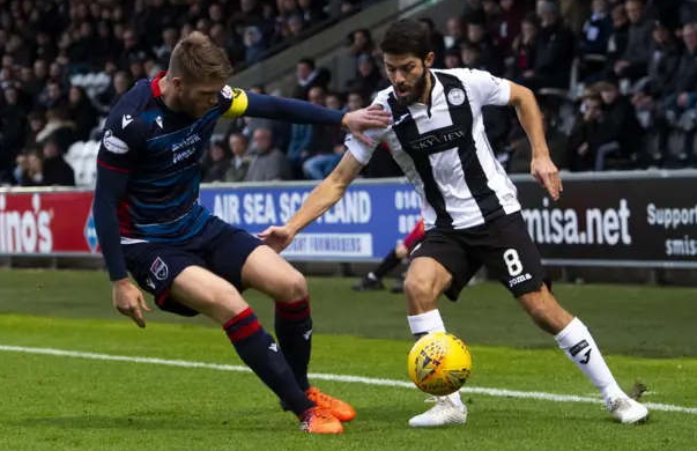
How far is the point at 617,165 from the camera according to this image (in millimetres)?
16327

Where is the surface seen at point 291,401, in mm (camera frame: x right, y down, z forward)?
(-274, 851, 7120)

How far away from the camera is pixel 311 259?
715 inches

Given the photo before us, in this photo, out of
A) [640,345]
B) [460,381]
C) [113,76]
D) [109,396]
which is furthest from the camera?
[113,76]

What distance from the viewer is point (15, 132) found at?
27.6 meters

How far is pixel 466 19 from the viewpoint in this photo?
20428 mm

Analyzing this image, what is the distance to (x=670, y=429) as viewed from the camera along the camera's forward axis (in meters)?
6.95

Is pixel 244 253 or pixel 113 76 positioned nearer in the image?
pixel 244 253

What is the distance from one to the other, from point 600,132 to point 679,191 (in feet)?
7.35

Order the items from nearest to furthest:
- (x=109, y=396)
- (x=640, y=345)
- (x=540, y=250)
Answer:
1. (x=109, y=396)
2. (x=640, y=345)
3. (x=540, y=250)

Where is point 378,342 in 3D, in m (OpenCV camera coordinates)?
(0.24, 0.95, 11.89)

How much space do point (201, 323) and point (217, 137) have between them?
990cm

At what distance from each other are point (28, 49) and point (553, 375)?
23338 mm

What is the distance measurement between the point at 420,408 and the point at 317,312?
6.47m

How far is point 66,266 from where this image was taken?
21964 millimetres

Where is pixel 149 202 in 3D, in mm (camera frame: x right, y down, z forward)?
(-992, -113, 7354)

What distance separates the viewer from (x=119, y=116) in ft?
23.3

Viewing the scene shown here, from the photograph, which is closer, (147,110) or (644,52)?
(147,110)

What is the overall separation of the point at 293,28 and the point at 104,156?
17.9 metres

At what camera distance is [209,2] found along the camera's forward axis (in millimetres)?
27562

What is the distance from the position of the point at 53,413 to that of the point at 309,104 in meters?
2.19

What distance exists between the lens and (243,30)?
25973 mm

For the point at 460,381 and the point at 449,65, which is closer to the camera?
the point at 460,381
